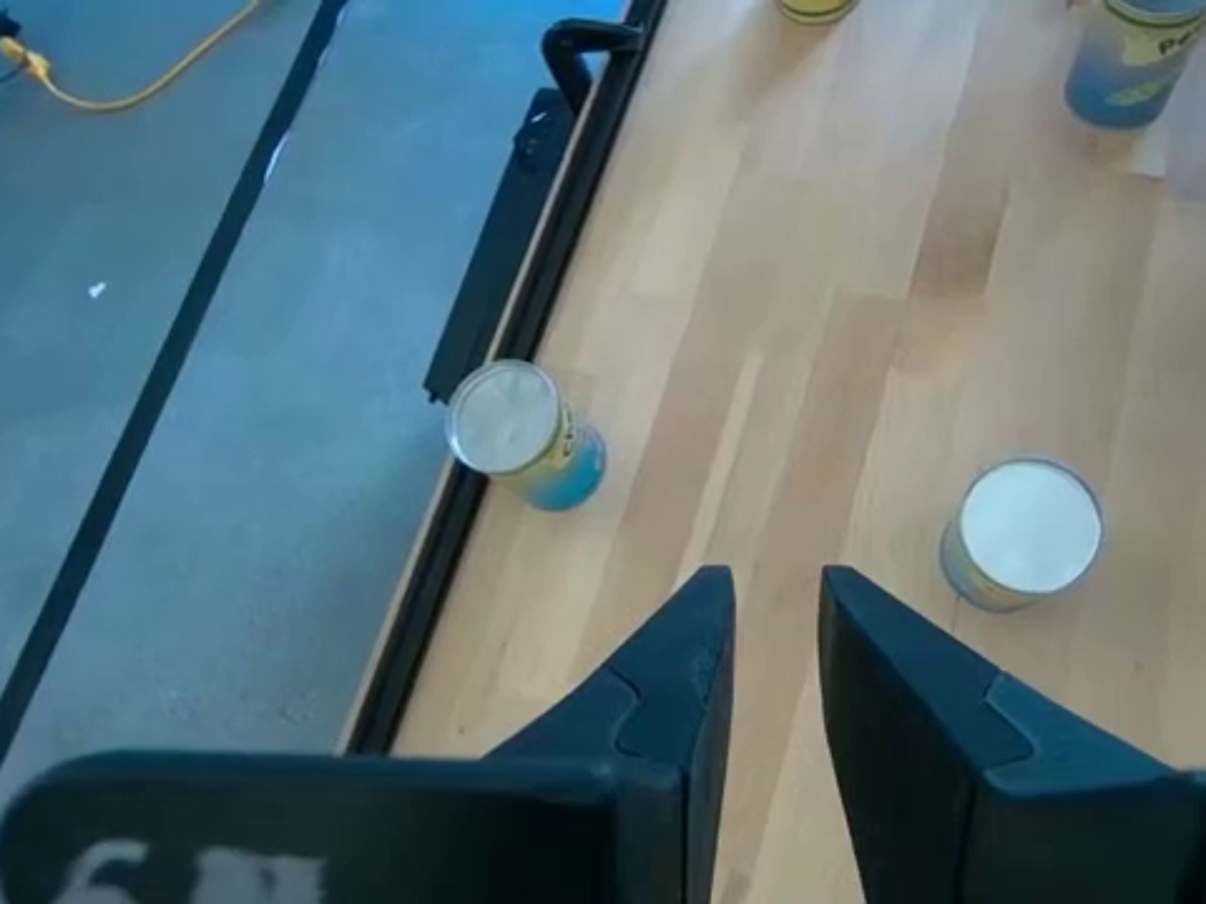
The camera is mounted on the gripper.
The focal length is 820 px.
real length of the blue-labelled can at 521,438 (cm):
11
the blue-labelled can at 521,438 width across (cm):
6
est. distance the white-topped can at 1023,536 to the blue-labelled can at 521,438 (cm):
27
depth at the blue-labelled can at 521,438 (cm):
46
